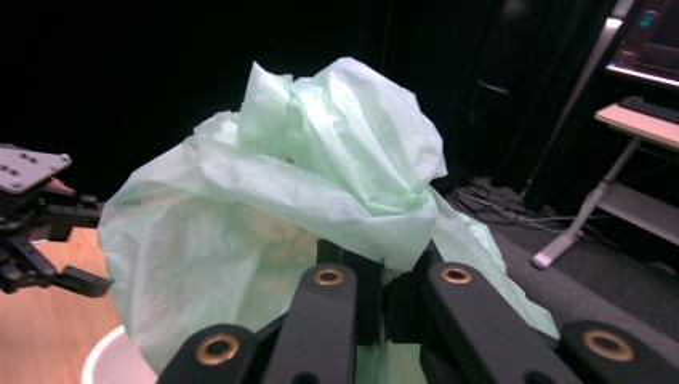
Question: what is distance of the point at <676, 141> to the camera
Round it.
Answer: The camera sees the point at <676, 141> at a depth of 122cm.

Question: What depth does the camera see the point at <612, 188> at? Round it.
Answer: The estimated depth of the point at <612, 188> from the camera is 165cm.

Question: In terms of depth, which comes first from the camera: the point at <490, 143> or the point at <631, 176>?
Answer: Between the point at <490, 143> and the point at <631, 176>, the one that comes first in depth is the point at <631, 176>.

